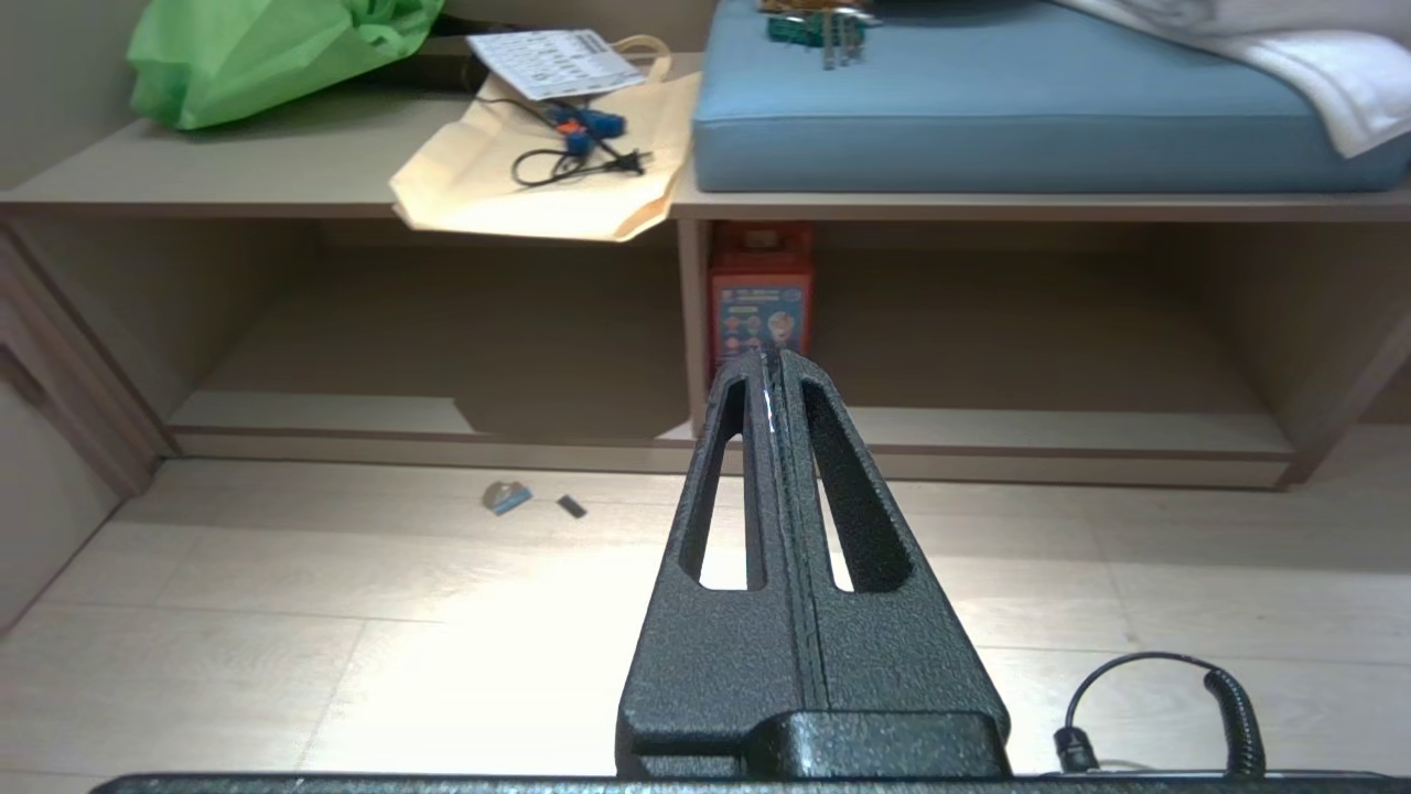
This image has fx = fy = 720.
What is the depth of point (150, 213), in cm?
82.4
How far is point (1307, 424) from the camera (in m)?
0.93
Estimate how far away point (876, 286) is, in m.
1.22
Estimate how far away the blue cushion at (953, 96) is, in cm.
70.4
